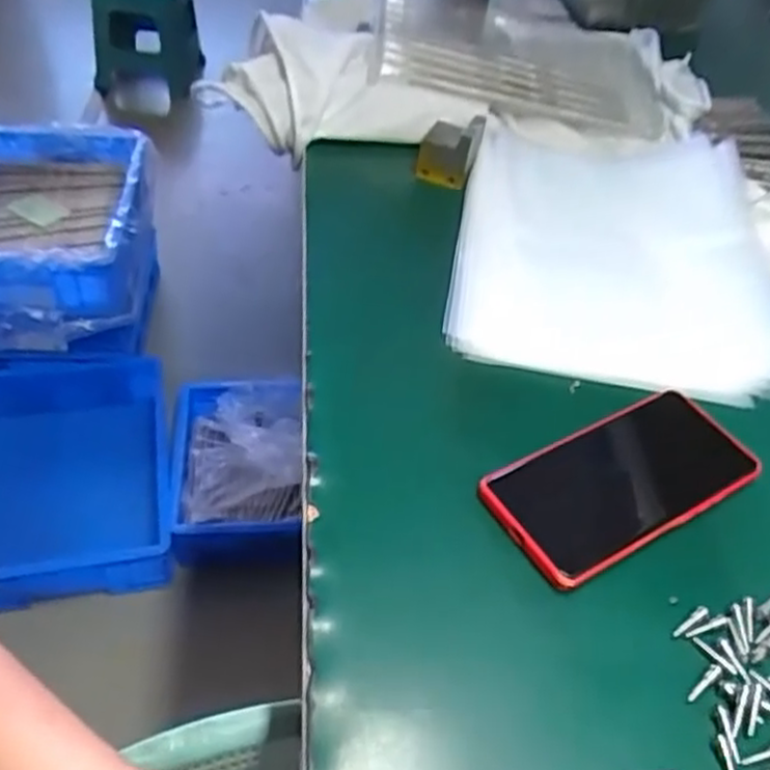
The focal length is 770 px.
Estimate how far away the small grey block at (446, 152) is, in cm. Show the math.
Endpoints: (476, 115), (452, 189)
Real size ≈ 6.7 cm
Apparent size = √((476 − 452)² + (189 − 115)²) = 78 px
Depth = focal length × real size ÷ apparent size = 770 × 6.7 ÷ 78 = 66.1 cm
